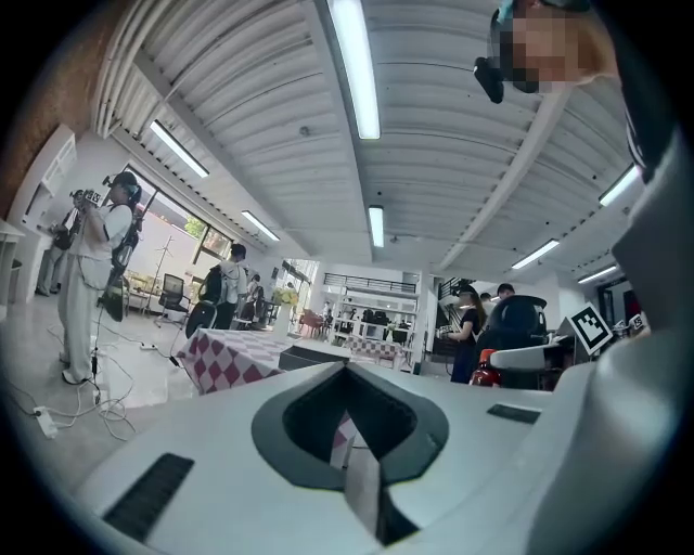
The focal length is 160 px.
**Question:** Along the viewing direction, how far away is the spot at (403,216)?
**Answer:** Around 284.6 centimetres.

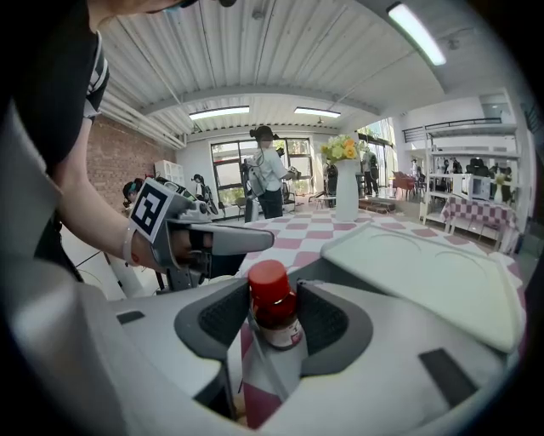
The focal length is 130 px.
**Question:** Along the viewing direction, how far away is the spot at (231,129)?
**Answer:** Around 361.5 centimetres.

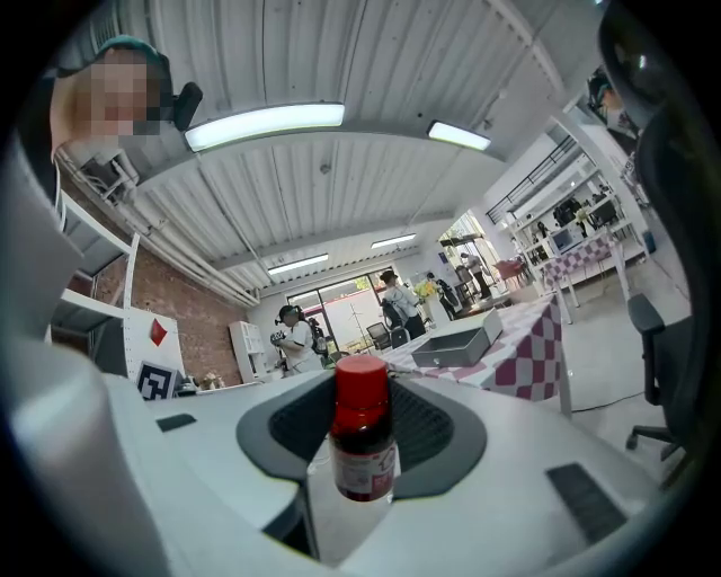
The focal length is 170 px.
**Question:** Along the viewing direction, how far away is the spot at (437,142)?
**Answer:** Around 177.6 centimetres.

